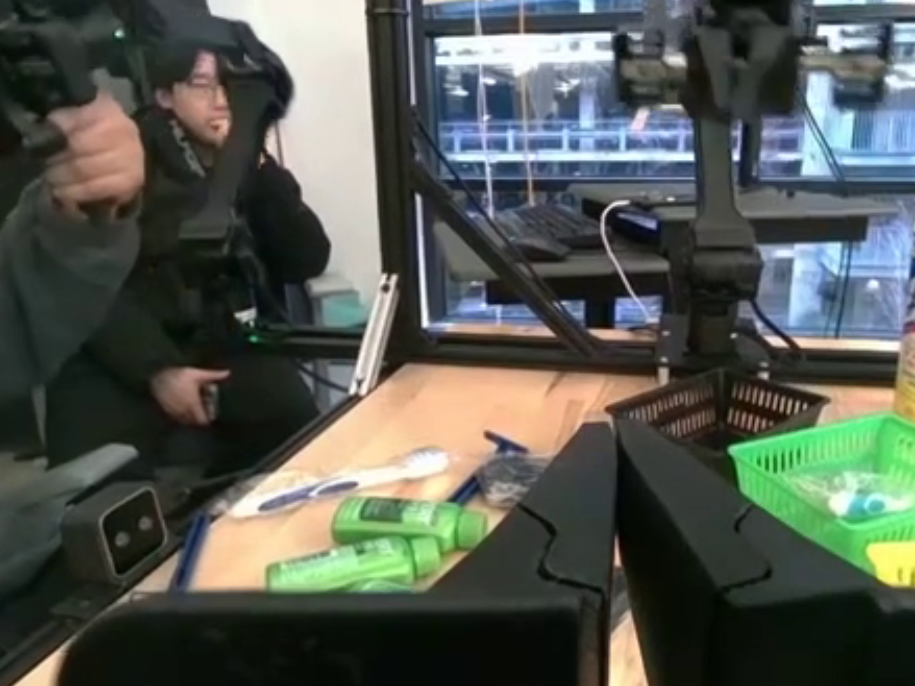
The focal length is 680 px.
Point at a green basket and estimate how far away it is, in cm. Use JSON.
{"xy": [893, 443], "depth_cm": 51.5}
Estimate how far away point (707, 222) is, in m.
0.718
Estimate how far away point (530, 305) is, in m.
0.808
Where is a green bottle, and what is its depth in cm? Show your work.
Pixel: (399, 559)
Edges: (268, 573), (440, 556)
Size in the image = sqrt((440 - 268)**2 + (573 - 556)**2) = 173 px
Real size ~ 9.9 cm
Depth = focal length * real size / size in the image = 680 * 9.9 / 173 = 38.9 cm
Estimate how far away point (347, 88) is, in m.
3.220
